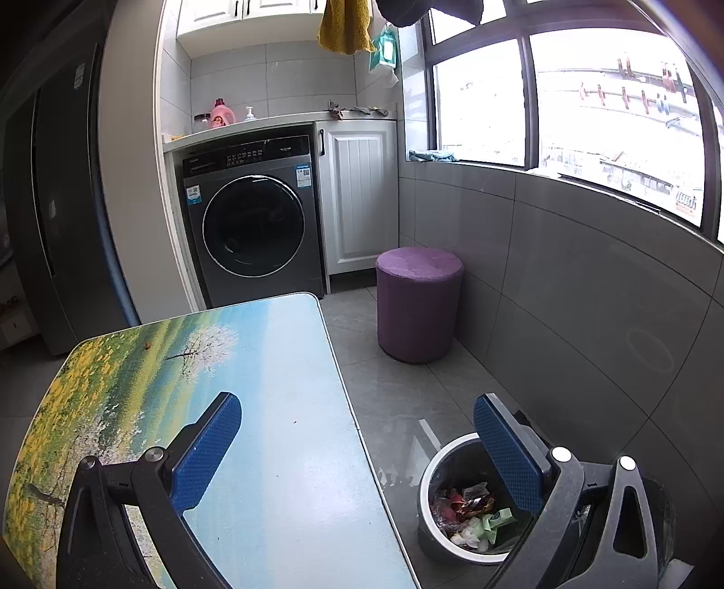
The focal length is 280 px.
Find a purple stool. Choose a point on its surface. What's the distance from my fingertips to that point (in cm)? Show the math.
Where the fingertips would meet: at (359, 392), depth ≈ 12.9 cm
Purple stool: at (418, 281), depth ≈ 82.4 cm
Forward = object depth - fingertip depth = 82.4 - 12.9 = 69.5 cm
Right of the fingertips ≈ 18.4 cm
Down from the fingertips ≈ -14.0 cm
Total distance = sqrt(forward^2 + right^2 + down^2) = sqrt(69.5^2 + 18.4^2 + (-14.0)^2) = 73.2 cm
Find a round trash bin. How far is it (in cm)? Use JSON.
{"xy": [464, 463], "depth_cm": 45.3}
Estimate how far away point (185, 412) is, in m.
0.27
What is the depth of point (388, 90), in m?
1.06
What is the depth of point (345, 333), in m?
1.19
